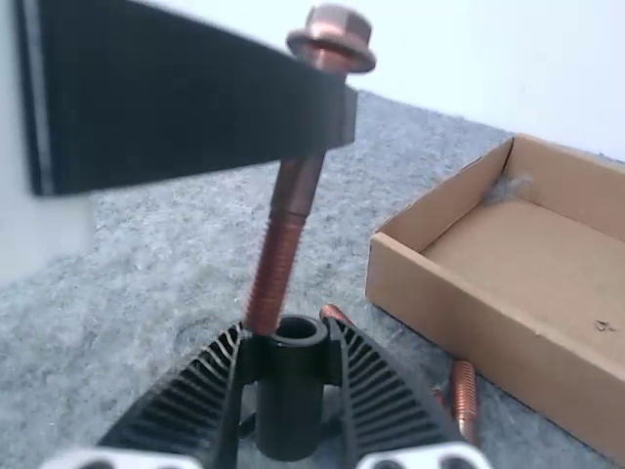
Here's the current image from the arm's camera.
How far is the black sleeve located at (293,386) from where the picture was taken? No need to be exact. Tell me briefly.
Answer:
That's 119 mm.
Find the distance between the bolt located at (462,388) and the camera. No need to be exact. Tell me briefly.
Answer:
Close to 172 mm.
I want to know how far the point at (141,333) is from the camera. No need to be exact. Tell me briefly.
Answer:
The depth is 199 mm.
